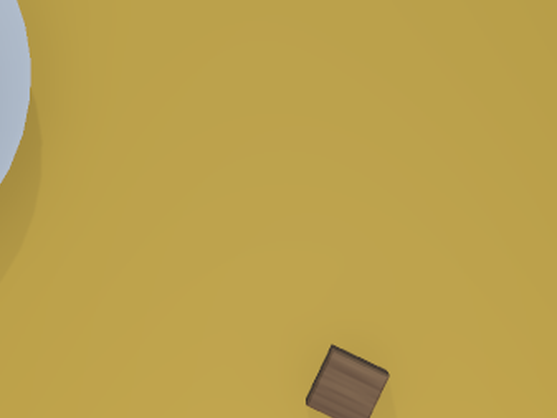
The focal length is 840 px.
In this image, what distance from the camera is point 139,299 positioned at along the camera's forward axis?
0.369m

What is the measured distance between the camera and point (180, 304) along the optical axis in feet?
1.207

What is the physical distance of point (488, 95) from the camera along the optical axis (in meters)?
0.365

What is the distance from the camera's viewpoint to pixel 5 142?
35.6 centimetres

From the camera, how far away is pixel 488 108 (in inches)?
14.36

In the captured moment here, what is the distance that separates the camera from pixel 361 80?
0.367m

